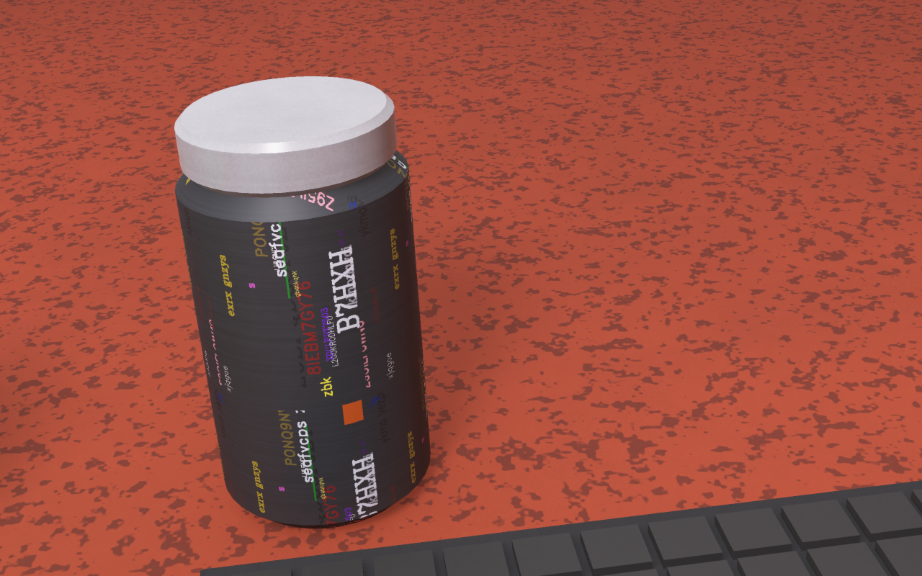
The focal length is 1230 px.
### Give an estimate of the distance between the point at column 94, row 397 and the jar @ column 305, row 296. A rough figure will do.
154 mm

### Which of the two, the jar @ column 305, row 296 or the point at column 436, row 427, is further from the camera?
The point at column 436, row 427

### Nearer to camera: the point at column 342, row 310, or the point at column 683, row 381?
The point at column 342, row 310

